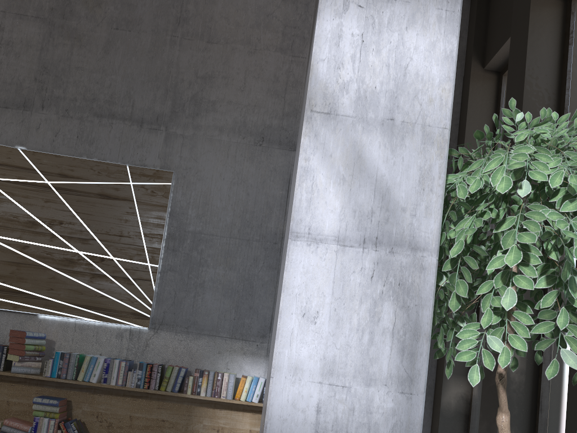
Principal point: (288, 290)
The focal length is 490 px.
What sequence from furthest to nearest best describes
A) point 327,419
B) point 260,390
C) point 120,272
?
point 120,272 → point 260,390 → point 327,419

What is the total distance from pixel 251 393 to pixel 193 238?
5.14 ft

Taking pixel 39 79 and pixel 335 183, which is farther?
pixel 39 79

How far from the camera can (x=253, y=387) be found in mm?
4306

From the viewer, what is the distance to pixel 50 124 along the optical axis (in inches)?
187

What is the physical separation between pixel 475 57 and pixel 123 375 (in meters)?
4.52

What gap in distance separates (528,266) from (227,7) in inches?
189

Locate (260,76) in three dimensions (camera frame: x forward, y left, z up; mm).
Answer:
(4926, 278, 2133)

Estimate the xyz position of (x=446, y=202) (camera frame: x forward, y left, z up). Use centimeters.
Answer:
(160, -51, 29)

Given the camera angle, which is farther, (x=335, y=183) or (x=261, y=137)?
(x=261, y=137)

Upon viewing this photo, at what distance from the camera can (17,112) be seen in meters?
4.74

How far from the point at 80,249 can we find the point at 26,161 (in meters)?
0.98

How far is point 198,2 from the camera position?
196 inches

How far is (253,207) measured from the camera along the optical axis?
4783 mm

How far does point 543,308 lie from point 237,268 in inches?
141

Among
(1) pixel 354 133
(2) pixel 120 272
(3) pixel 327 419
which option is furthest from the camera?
(2) pixel 120 272

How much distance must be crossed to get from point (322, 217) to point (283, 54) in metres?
4.25

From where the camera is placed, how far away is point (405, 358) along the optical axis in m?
1.29

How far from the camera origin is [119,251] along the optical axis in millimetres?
4637

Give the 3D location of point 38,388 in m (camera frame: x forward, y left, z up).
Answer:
(4.48, 2.27, -0.88)

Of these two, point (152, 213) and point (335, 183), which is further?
point (152, 213)

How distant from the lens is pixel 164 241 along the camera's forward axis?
4.70 m

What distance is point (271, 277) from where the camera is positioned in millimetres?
4726
